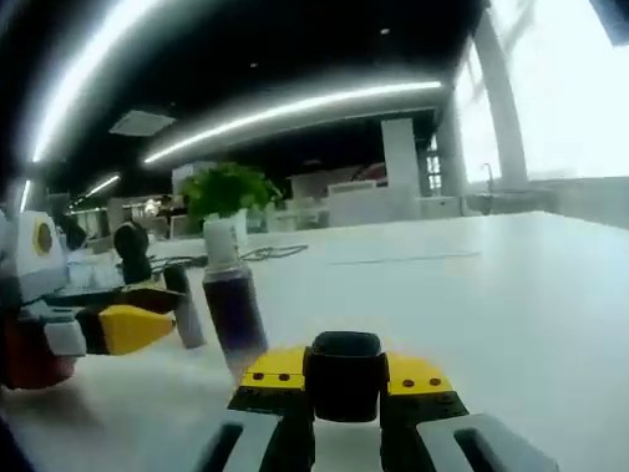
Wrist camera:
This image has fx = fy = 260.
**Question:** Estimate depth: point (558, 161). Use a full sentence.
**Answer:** As far as I can tell, point (558, 161) is 92.5 centimetres from the camera.

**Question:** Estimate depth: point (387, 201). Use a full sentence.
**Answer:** As far as I can tell, point (387, 201) is 167.1 centimetres from the camera.

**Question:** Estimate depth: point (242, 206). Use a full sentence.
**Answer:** As far as I can tell, point (242, 206) is 87.2 centimetres from the camera.

